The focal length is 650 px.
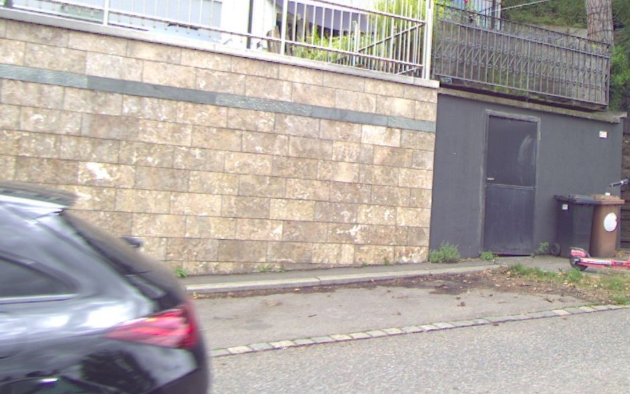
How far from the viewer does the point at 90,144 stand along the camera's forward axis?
727 cm

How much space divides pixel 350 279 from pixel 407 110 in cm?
248

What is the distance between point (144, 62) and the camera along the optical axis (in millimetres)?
7465

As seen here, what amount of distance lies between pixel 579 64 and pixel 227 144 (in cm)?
610

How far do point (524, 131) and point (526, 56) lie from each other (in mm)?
1149

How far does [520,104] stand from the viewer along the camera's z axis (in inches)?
384

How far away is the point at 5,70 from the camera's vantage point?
22.7 ft

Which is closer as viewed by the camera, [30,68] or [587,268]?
[30,68]

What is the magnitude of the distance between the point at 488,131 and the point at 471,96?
62 cm

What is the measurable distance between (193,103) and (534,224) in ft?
17.9

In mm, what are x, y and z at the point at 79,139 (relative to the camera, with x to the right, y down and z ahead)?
(-2551, -608, 7241)

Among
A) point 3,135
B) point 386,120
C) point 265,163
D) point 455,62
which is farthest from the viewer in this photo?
point 455,62

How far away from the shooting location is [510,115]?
31.8 ft

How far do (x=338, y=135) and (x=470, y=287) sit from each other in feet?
8.22

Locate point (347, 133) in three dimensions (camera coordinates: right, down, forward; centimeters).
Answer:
(43, -80, 850)

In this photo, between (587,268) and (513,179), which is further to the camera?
(513,179)

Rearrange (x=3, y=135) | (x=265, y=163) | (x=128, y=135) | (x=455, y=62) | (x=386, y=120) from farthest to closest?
(x=455, y=62) > (x=386, y=120) > (x=265, y=163) > (x=128, y=135) > (x=3, y=135)

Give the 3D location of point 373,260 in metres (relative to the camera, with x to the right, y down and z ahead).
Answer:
(0.79, 0.81, 8.66)

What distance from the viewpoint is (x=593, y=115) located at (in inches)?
404

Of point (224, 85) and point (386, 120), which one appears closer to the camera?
point (224, 85)

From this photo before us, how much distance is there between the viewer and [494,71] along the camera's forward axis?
9750 mm

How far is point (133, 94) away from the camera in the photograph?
24.4ft

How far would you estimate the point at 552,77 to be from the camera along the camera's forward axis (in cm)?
1019
